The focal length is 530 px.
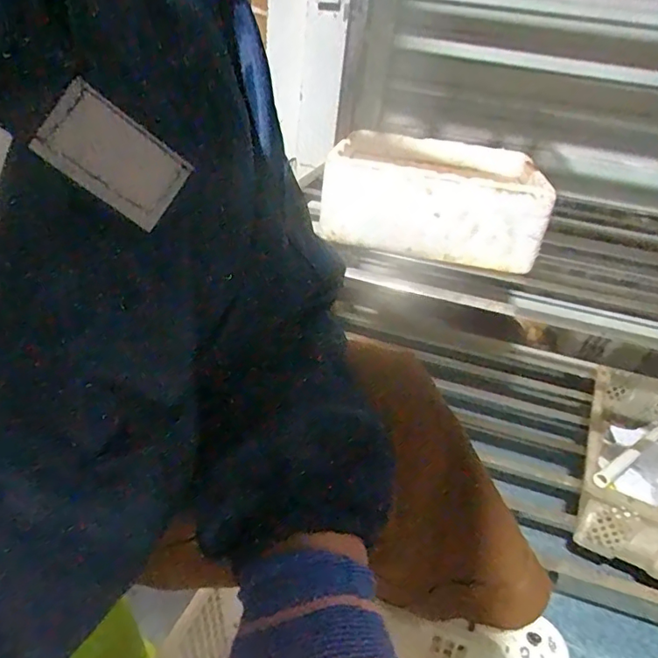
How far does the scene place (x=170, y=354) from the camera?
25.9 centimetres

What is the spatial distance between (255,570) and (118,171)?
179 mm

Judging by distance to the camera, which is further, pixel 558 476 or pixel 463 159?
pixel 558 476

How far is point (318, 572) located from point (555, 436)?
98.5 centimetres

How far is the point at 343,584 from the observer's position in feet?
0.792

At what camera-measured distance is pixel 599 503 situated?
0.766 metres

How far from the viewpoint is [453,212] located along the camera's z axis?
67.8cm

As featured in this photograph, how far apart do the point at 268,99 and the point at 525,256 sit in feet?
1.660

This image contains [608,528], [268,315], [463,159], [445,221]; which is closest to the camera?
[268,315]

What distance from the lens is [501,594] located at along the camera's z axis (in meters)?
0.513

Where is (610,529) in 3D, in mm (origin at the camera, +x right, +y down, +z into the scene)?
(410, 293, 778)

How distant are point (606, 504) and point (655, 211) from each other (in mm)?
645

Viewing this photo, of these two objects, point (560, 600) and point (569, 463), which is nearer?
point (560, 600)

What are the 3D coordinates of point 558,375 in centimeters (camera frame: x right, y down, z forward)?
(52.7, 10.7, 122.5)

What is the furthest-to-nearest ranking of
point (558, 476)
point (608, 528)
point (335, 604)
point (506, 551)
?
point (558, 476) > point (608, 528) > point (506, 551) > point (335, 604)

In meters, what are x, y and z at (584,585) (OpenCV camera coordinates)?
(0.379, 0.381, 0.791)

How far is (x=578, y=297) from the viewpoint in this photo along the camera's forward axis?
693 mm

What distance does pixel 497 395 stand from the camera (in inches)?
46.96

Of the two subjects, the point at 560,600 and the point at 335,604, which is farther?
the point at 560,600

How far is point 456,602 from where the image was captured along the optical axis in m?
0.535

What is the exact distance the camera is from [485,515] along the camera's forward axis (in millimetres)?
482

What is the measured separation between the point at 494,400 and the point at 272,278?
1.011 metres

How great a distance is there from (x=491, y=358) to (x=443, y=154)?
24.91 inches
